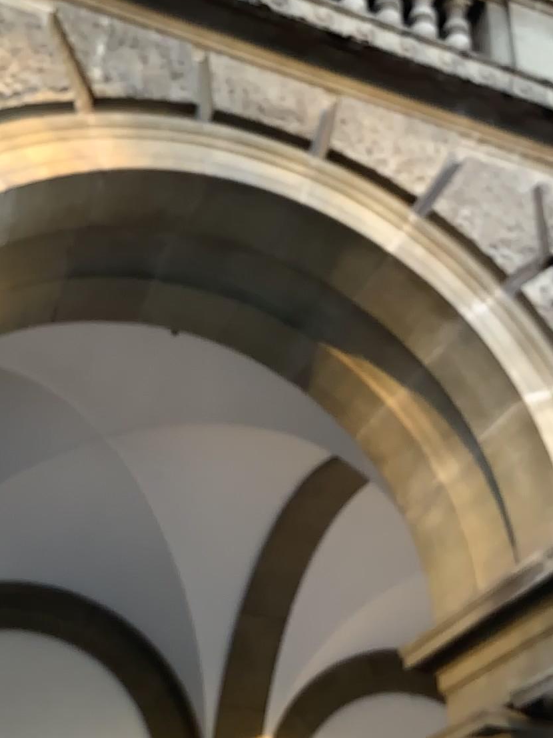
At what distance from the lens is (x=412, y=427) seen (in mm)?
4754

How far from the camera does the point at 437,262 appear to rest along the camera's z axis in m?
4.34

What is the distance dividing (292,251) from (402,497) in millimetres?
1278

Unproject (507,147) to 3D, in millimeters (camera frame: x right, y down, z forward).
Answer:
(1050, -1008, 4897)

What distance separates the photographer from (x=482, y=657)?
425 centimetres

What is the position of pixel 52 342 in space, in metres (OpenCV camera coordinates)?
(-1.01, -0.12, 4.85)

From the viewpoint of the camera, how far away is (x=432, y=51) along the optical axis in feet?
15.7

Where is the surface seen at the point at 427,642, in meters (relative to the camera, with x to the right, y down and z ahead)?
(0.64, 1.16, 4.56)

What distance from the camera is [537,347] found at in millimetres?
4274

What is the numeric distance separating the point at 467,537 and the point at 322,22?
2.27m

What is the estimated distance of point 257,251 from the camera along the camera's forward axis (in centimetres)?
454

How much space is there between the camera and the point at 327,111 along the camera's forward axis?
177 inches

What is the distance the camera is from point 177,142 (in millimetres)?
4164

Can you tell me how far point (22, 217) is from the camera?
3.89 metres
